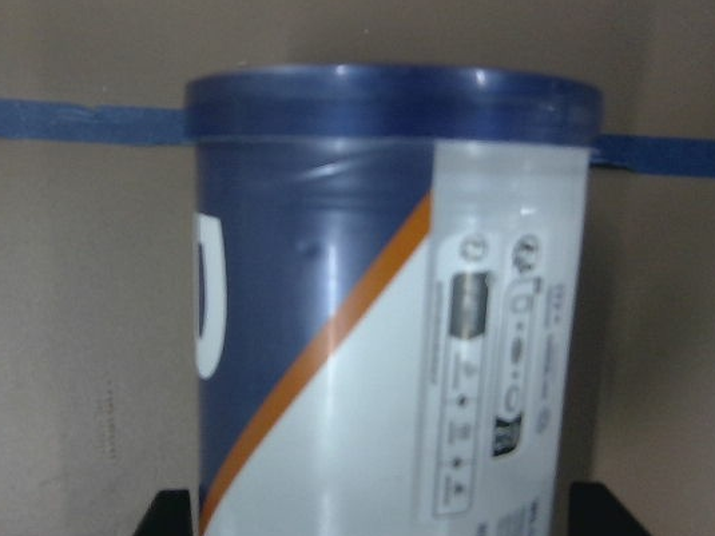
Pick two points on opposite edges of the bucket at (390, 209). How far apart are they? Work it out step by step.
True span ≈ 6.6 cm
Edges: (197, 330), (569, 330)
Span in the image = 569 − 197 = 372 px
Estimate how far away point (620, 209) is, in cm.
16.5
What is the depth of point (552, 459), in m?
0.110
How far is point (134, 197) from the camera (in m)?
0.161
